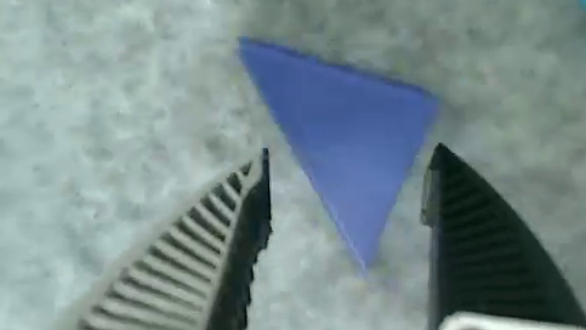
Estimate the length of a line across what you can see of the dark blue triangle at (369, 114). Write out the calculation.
True size: about 2.8 cm
Opposite edges: (297, 157), (417, 87)
Size in the image = sqrt((417 - 297)^2 + (157 - 87)^2) = 139 px
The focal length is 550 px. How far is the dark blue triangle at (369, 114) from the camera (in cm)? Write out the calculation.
Depth = focal length * true size / size in the image = 550 * 2.8 / 139 = 11.1 cm
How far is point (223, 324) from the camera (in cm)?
8.5
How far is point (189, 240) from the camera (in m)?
0.094
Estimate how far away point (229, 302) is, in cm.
8.9
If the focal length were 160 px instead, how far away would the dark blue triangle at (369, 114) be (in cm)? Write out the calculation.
Depth = focal length * true size / size in the image = 160 * 2.8 / 139 = 3.2 cm
